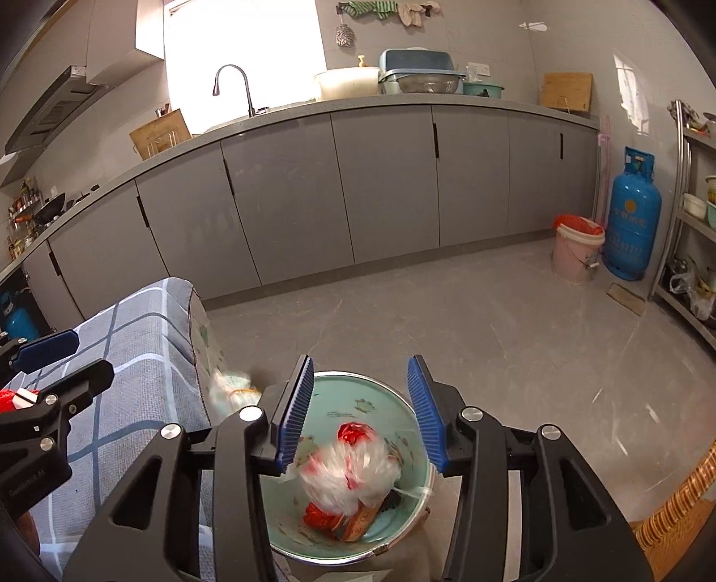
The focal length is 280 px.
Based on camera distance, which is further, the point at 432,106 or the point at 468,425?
the point at 432,106

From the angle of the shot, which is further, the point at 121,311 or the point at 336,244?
the point at 336,244

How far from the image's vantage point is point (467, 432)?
0.230 feet

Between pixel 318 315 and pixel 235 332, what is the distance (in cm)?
36.2

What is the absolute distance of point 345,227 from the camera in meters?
1.117

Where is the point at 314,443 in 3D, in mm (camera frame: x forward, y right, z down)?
(380, -68, 230)

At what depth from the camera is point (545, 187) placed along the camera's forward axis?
116.0cm

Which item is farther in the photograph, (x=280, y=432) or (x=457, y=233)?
(x=457, y=233)

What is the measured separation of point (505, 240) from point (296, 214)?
1.057m

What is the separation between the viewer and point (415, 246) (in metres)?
1.225

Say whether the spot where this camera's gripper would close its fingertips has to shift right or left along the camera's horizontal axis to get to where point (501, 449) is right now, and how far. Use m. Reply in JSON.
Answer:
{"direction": "right", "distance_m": 0.038}

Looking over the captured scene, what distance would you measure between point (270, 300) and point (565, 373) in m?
1.206

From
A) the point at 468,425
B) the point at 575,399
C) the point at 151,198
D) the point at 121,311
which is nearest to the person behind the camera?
the point at 468,425

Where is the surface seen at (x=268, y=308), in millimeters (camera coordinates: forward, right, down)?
(1169, -393, 60)

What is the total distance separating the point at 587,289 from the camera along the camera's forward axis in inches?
36.92

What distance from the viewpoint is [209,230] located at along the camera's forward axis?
3.277ft

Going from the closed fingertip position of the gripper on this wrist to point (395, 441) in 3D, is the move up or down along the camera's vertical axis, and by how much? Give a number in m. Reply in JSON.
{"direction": "down", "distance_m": 0.160}

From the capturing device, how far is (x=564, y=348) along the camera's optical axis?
2.398ft

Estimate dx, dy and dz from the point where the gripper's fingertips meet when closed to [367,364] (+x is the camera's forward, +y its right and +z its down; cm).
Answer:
(72.2, 2.6, 18.2)

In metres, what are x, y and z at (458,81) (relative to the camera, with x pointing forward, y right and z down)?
(0.891, 0.439, -0.940)

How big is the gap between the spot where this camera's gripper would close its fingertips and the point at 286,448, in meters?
0.065

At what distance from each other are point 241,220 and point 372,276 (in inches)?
24.64

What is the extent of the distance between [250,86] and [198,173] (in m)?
0.731

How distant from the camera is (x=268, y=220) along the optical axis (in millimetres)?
1036

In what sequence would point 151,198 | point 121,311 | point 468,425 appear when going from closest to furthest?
1. point 468,425
2. point 121,311
3. point 151,198

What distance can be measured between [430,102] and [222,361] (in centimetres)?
113.3

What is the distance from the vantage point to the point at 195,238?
1002 mm
